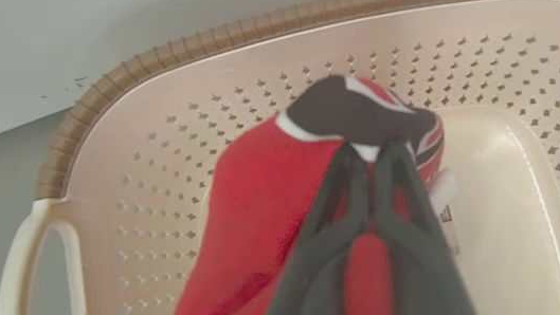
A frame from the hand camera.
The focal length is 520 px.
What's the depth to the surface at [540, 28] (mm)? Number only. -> 247
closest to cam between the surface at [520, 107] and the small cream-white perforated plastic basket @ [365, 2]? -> small cream-white perforated plastic basket @ [365, 2]
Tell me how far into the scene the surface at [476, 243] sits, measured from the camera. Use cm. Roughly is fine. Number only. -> 35
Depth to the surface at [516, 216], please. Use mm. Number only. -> 349
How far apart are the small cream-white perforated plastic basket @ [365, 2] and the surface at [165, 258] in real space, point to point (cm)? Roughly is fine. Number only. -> 19
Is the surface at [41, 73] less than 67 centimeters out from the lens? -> Yes.
